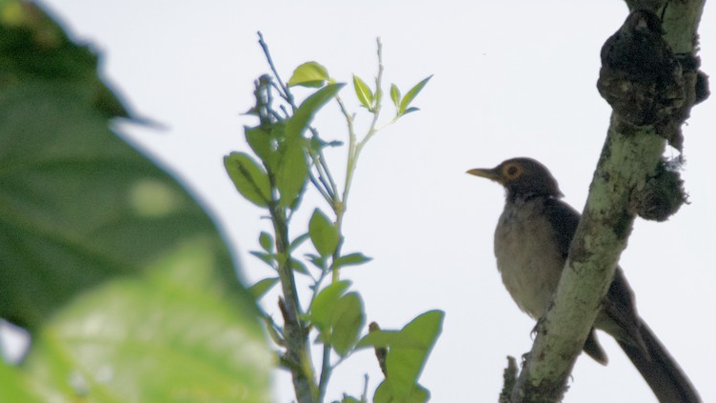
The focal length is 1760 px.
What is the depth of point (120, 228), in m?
0.755
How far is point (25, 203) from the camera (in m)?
0.760
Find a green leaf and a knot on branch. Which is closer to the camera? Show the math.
Green leaf: pixel (404, 369), depth ≈ 103.8 cm
Knot on branch: pixel (648, 77), depth ≈ 122.7 cm
Compare the depths: 103.8 < 122.7
Answer: green leaf
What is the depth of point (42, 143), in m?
0.760
